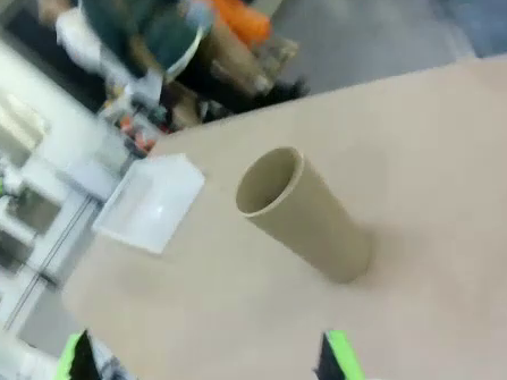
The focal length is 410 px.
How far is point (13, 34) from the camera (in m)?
3.719
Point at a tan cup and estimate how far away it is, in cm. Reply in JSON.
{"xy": [309, 220], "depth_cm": 38.6}
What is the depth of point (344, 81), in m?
2.286
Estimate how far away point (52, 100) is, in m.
4.057
